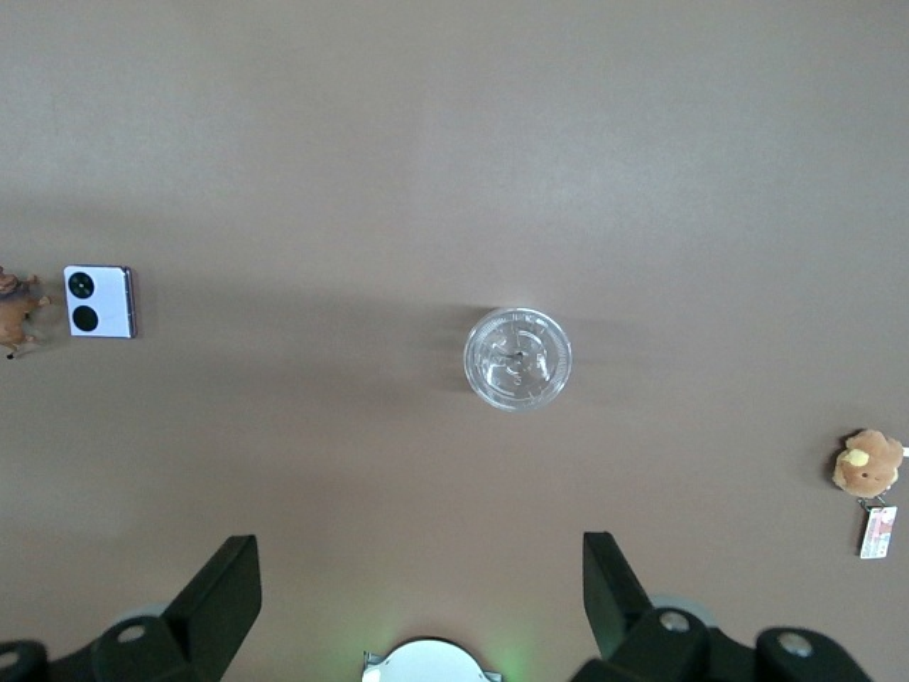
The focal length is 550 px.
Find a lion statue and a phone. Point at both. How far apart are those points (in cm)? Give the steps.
Lion statue: pixel (16, 317), depth ≈ 63.6 cm
Phone: pixel (98, 301), depth ≈ 64.4 cm
Offset across the image ≈ 9.3 cm
Depth offset = 64.4 - 63.6 = 0.8 cm
Total distance = √(offset across the image² + depth offset²) = √(9.3² + 0.8²) = 9.3 cm
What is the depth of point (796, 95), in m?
0.58
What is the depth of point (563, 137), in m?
0.60
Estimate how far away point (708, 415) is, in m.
0.65
